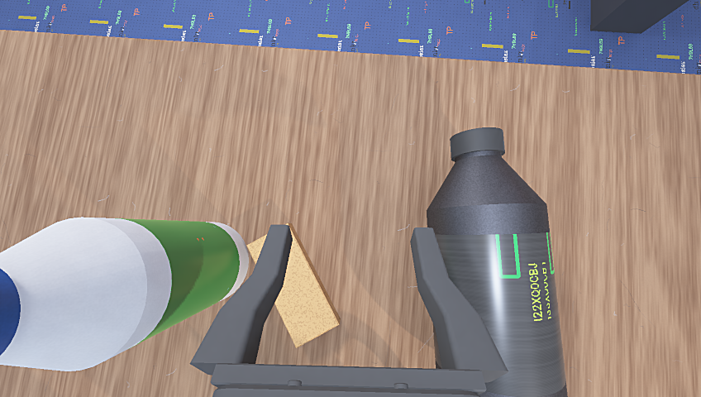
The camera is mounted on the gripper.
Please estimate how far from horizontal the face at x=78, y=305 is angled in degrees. 59 degrees.
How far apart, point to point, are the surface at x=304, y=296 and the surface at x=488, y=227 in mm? 121 mm.
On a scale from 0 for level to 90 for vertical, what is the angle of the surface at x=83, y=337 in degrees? 59 degrees.
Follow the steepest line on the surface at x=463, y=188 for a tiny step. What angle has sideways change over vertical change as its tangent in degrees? 39 degrees.
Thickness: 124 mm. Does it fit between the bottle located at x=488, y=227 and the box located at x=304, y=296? No.
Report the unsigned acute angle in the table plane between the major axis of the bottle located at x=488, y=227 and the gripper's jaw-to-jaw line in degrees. 87 degrees.
